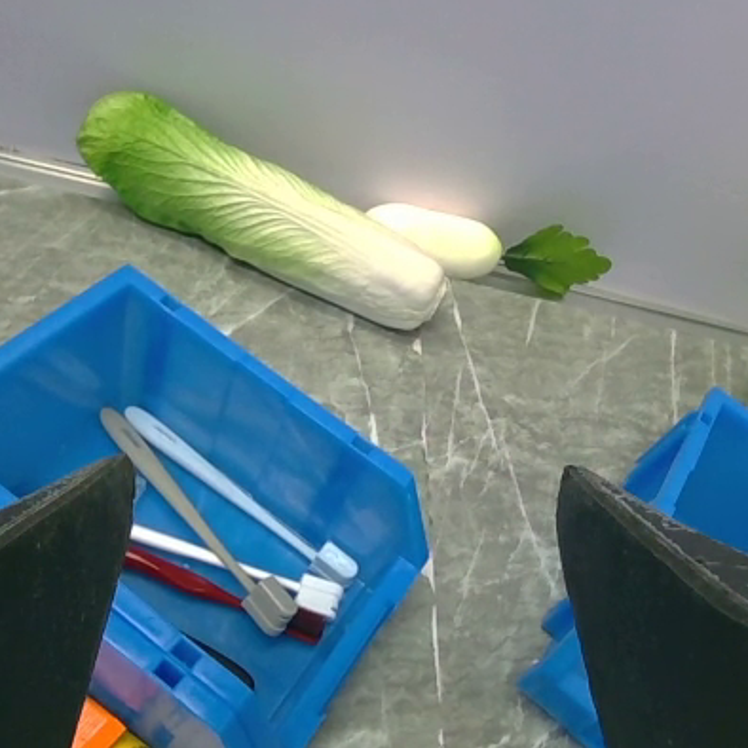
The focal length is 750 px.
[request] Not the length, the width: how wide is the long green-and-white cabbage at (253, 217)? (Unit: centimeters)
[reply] around 8.0 cm
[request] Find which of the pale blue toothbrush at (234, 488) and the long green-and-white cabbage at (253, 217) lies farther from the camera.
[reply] the long green-and-white cabbage
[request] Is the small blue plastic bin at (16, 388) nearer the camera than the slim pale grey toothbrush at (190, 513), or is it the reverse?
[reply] the small blue plastic bin
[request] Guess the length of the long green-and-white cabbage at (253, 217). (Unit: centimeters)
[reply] around 30.2 cm
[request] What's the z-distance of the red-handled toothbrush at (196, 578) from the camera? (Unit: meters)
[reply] around 0.433 m
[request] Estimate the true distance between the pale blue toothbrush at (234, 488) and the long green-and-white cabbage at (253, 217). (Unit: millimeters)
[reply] around 211 mm
